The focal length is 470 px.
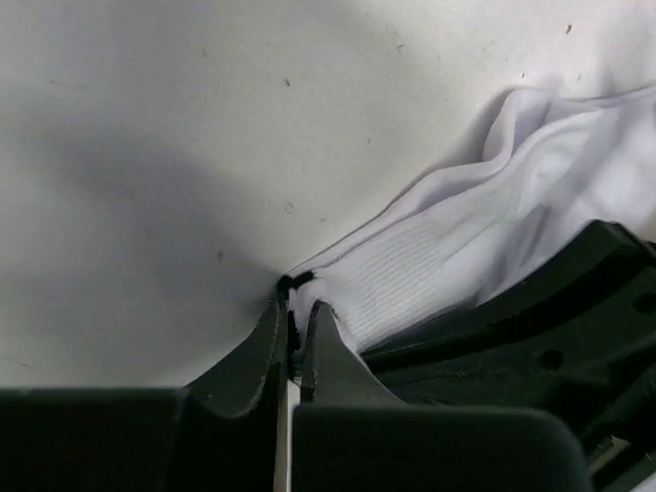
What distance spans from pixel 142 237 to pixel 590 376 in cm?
14.4

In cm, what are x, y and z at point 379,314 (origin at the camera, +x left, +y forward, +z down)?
(-2.0, 18.1, 2.7)

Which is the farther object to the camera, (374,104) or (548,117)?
(548,117)

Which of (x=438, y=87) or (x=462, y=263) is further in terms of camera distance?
(x=462, y=263)

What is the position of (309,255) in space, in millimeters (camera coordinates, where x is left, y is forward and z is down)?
(6, 153, 3)

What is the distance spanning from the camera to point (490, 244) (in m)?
0.197

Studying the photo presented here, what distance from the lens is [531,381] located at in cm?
15.6

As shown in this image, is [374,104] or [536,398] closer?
[374,104]

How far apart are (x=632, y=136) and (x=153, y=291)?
0.698 feet

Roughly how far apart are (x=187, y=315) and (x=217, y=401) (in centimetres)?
7.2

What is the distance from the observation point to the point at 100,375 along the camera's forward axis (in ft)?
0.433

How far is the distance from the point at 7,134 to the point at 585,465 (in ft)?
0.348

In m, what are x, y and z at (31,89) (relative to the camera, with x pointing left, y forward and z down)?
(0.057, 0.088, -0.030)

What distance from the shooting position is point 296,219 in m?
0.142

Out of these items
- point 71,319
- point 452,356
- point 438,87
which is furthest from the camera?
point 452,356

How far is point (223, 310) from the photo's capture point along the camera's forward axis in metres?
0.145

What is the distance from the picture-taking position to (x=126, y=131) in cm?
10.1

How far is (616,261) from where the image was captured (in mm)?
165

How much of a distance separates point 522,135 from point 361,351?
0.105 metres

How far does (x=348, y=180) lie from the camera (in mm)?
145

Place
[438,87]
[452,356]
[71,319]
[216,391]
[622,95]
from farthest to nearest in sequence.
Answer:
[622,95], [452,356], [438,87], [71,319], [216,391]

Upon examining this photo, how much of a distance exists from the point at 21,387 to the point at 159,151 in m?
0.074

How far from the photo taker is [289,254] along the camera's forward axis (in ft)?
0.484
